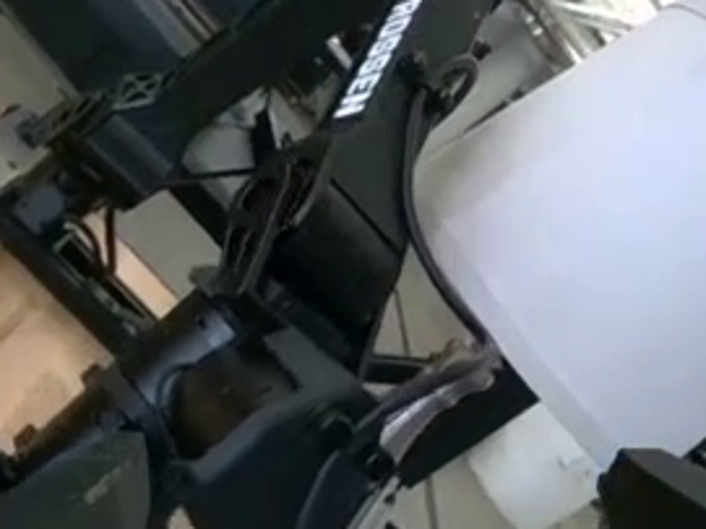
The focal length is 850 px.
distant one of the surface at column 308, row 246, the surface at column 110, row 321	surface at column 110, row 321
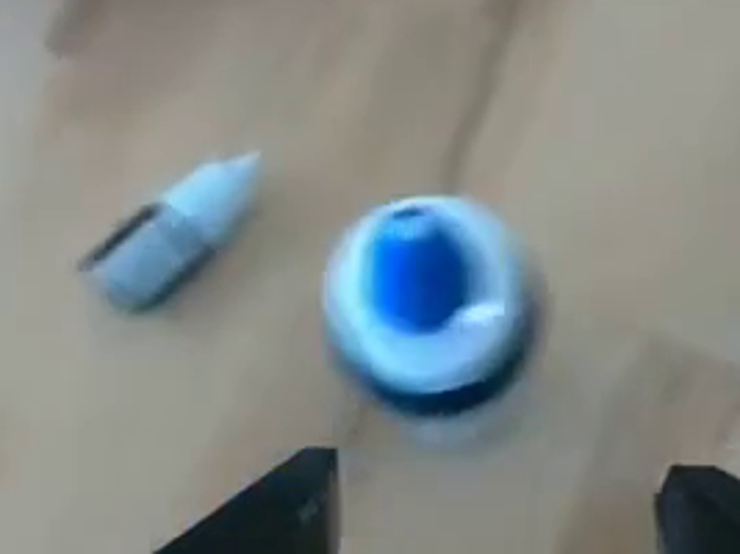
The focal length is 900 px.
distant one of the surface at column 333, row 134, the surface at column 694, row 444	surface at column 333, row 134
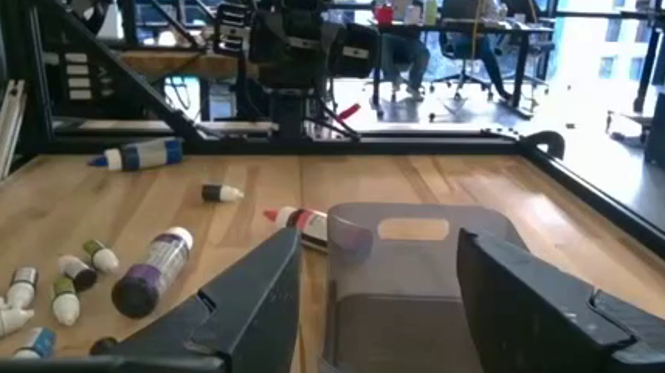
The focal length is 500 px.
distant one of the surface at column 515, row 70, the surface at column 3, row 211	surface at column 515, row 70
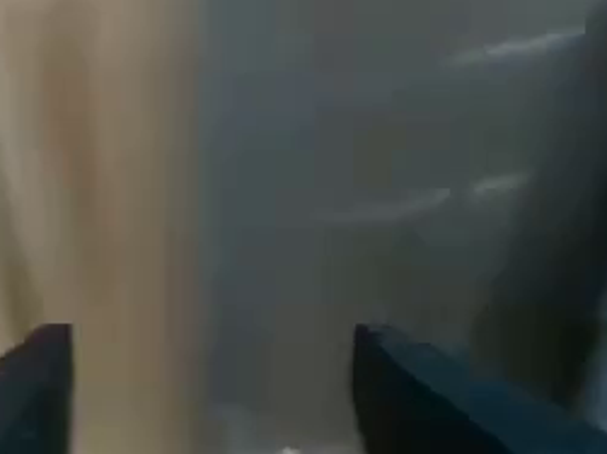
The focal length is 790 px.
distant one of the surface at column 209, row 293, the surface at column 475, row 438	surface at column 209, row 293
